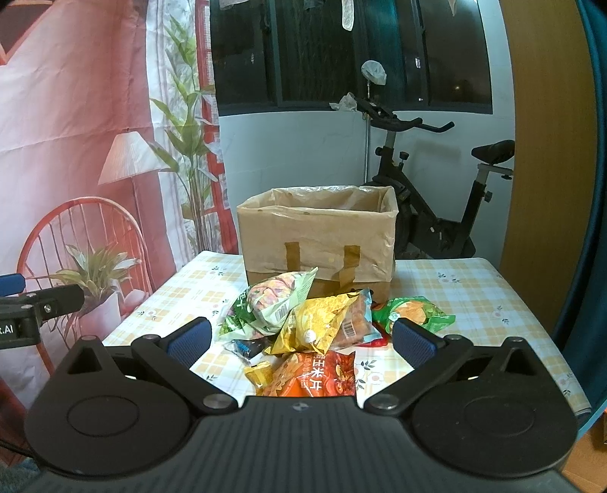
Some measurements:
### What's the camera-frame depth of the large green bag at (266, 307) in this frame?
From the lens, the large green bag at (266, 307) is about 42 centimetres away.

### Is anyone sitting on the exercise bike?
No, nobody is on it.

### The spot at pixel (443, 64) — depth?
Seen from the camera, the spot at pixel (443, 64) lies at a depth of 131 centimetres.

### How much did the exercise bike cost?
The photo can't tell me what the bike cost.

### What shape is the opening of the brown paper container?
Its opening is roughly rectangular.

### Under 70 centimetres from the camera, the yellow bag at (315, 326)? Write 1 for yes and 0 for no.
1

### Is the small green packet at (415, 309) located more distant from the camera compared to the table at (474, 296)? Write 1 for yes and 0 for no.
0

